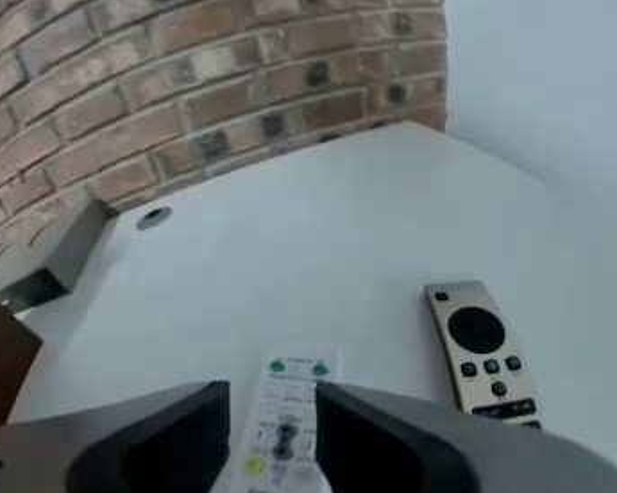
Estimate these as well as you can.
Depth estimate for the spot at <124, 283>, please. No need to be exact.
26 cm
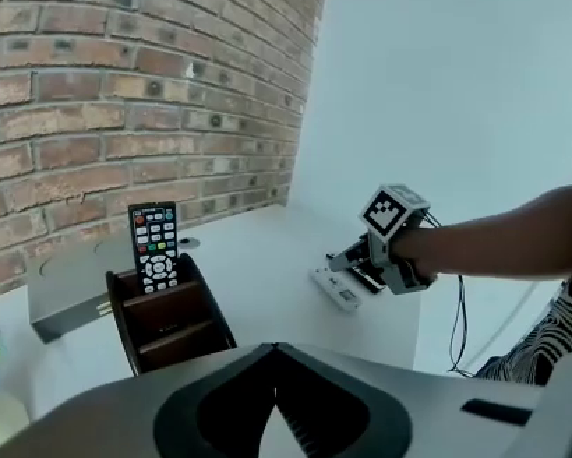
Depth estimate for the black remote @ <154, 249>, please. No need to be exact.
20 cm
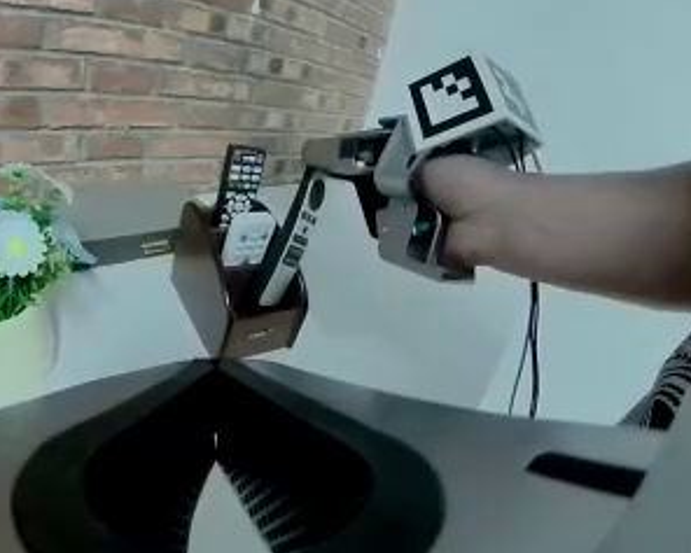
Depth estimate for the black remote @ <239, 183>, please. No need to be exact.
38 cm
